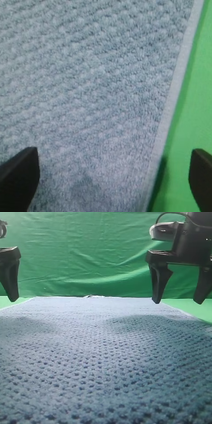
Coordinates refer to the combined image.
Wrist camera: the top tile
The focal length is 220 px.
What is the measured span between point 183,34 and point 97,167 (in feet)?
0.37

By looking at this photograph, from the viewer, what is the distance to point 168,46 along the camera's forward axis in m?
0.15

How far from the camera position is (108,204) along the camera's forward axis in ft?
0.52

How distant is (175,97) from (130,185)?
0.07 metres

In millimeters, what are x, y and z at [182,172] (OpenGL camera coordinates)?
(54, -47, -156)

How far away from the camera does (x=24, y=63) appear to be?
163 millimetres

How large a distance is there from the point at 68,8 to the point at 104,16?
27 millimetres

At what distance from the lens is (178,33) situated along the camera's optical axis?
154 mm

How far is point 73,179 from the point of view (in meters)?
0.16

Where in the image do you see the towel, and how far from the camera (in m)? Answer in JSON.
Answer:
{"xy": [73, 88], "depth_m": 0.161}

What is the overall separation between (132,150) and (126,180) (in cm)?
2.1

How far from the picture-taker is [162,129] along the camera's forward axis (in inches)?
6.12

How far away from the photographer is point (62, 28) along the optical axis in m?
0.16

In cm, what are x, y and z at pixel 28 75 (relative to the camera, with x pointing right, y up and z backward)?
(-5.7, 2.3, -16.3)

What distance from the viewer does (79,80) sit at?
159 mm
